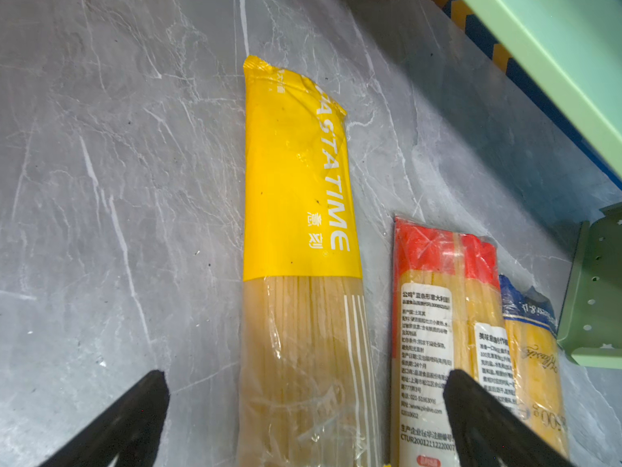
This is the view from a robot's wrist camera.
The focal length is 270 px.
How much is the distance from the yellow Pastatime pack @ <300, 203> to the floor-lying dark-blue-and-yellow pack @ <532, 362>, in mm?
Looks like 200 mm.
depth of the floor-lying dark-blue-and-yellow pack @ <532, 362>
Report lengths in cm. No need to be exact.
20 cm or so.
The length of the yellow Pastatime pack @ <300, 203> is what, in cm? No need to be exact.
Somewhere around 14 cm.
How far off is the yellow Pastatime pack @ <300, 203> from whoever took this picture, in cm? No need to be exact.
17 cm or so.
